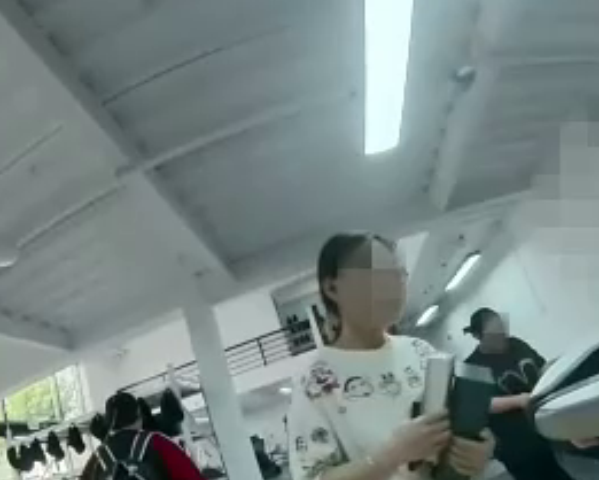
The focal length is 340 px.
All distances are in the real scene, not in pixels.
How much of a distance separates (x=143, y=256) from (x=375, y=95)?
2.112 meters

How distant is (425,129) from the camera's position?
2580mm

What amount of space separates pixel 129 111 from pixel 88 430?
243.9cm

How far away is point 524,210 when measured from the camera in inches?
152.17

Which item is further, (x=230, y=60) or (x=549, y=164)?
(x=549, y=164)

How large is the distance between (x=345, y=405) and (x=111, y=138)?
5.279ft

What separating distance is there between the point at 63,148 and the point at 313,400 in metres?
1.840

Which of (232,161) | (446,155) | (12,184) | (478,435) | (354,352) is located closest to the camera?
(478,435)

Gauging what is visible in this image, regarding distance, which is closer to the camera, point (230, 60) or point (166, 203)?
point (230, 60)

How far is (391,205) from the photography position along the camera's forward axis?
3386 mm

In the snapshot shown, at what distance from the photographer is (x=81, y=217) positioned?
7.101 feet

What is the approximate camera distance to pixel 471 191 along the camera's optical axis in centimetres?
340.8

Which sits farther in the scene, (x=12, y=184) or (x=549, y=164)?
(x=549, y=164)

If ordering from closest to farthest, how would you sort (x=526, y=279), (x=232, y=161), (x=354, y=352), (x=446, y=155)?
(x=354, y=352)
(x=232, y=161)
(x=446, y=155)
(x=526, y=279)

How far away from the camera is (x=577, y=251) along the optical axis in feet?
10.171

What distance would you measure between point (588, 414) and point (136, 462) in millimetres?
1642

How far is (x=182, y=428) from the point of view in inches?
87.82

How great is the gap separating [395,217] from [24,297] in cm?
340.0

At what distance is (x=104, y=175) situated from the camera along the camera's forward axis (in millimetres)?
1977

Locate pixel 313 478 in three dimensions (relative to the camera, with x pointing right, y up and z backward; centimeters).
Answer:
(2.9, -49.3, -60.4)

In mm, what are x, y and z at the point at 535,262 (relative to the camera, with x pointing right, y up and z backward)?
(2828, -104, -3796)

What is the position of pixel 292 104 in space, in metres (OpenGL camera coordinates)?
(-0.038, 0.755, -2.010)

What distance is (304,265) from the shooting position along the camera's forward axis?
325.7 centimetres
